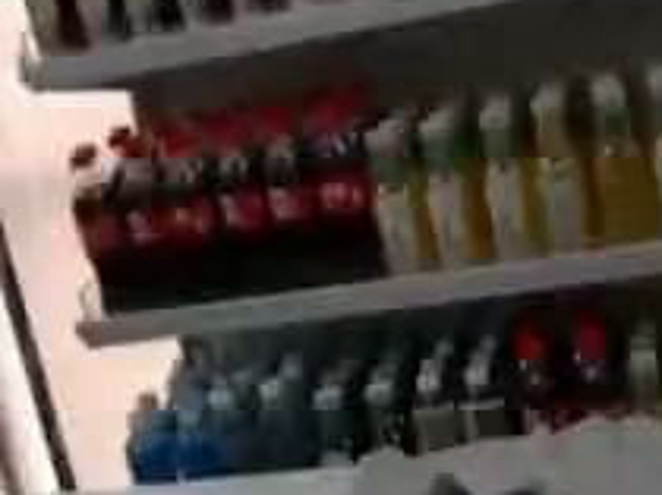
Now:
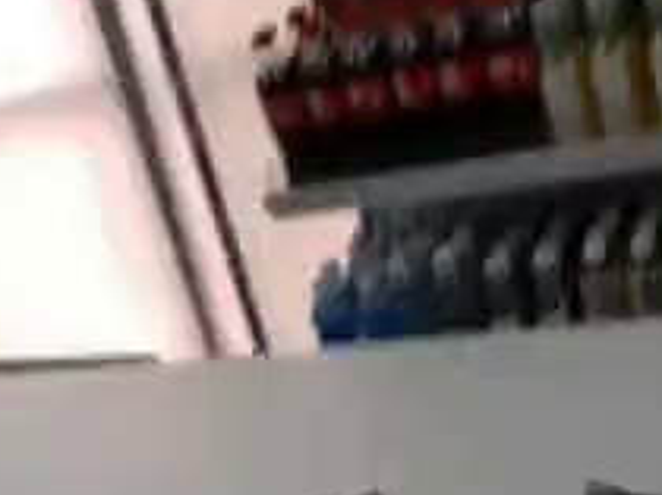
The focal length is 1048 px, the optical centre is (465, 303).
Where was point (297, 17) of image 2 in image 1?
[119, 137]
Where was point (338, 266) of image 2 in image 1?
[157, 398]
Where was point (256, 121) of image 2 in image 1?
[71, 244]
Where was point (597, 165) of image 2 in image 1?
[431, 294]
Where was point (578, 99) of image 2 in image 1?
[413, 227]
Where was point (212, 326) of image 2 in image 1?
[12, 464]
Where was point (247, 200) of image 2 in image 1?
[57, 330]
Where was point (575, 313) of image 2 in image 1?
[409, 445]
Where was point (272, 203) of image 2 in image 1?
[85, 331]
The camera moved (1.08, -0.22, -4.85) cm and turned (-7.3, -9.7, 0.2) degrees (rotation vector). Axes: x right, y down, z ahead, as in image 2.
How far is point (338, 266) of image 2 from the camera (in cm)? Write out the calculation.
Same point in image 1: (157, 398)
Lens distortion: small
Without the rotation = (157, 398) rotated by (7.3, 9.7, -0.2) degrees = (343, 264)
Disparity in x = 343 - 338 = 5 px, too small to triangulate
Estimated depth ~ 170.9 cm
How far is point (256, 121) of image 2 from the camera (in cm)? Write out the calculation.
Same point in image 1: (71, 244)
Lens distortion: small
Without the rotation = (71, 244) rotated by (7.3, 9.7, -0.2) degrees = (259, 115)
Disparity in y = 115 - 121 = -6 px, too small to triangulate
Estimated depth ~ 223.8 cm
